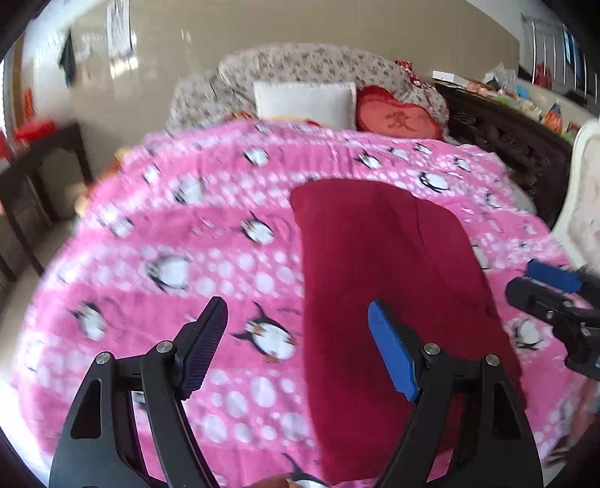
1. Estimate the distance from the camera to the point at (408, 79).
32.7 inches
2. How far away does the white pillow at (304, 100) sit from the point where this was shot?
29.4 inches
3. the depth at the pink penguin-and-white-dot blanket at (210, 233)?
10.8 inches
